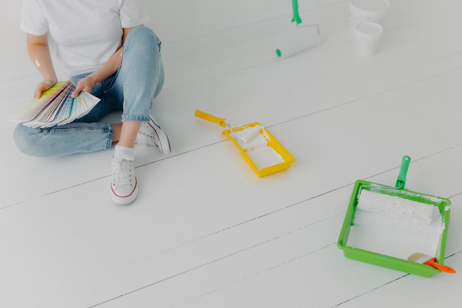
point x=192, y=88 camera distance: 2.93 m
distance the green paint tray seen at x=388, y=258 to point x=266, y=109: 0.93 m
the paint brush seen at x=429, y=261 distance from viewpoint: 2.06 m
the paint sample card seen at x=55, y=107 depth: 2.35 m
